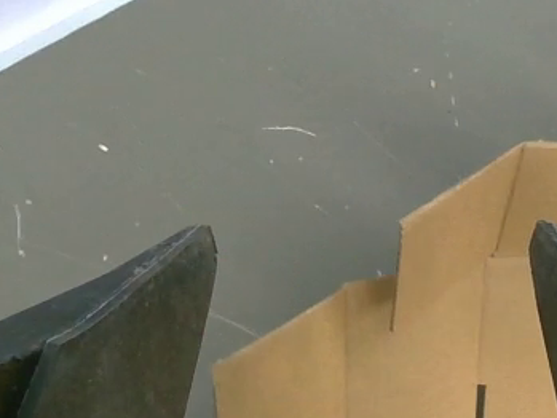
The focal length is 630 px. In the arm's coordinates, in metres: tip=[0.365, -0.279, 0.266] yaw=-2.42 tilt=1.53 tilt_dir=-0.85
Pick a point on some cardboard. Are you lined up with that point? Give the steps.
Cardboard: at (395, 415)
Spot straight below the gripper: (356, 383)
Error right in the picture ≈ 0.017 m
Error up in the picture ≈ -0.004 m
Picture right, in the arm's axes = (cos(yaw), sin(yaw)) = (cos(-2.42), sin(-2.42)) = (-0.751, -0.661)
Picture up, in the arm's axes = (-sin(yaw), cos(yaw)) = (0.661, -0.751)
Move = error right × picture right + error up × picture up = 0.017 × (-0.751, -0.661) + (-0.004) × (0.661, -0.751) = (-0.015, -0.008) m
New position = tip + move = (0.365, -0.279) + (-0.015, -0.008) = (0.350, -0.287) m
Distance to move = √((-0.015)² + (-0.008)²) = 0.017 m
Lined up (within 0.02 m)? 0.017 < 0.02, so yes
